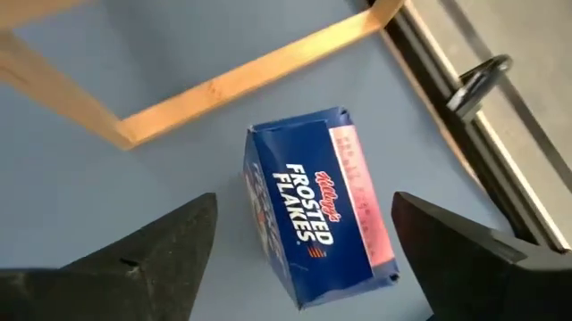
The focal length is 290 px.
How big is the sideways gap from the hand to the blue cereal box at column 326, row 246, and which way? right by 0.004 m
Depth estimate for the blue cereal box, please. roughly 0.098 m
